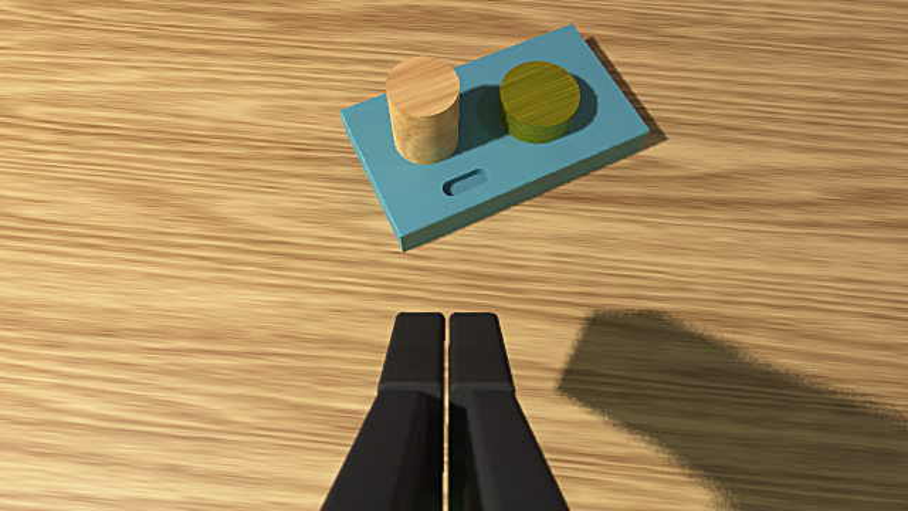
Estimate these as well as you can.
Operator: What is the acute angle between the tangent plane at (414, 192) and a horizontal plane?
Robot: 0 deg
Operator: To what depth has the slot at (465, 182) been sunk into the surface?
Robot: 4 millimeters
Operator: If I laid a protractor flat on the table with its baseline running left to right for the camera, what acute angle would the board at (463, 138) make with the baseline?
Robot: 26 deg
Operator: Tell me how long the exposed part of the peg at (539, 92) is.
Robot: 11 millimeters
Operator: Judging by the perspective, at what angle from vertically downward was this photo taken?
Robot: 22 deg
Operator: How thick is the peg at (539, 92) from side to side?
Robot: 30 millimeters
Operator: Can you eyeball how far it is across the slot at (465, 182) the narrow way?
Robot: 7 millimeters
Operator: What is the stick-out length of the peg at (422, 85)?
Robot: 29 millimeters
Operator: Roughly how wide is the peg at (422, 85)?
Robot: 24 millimeters
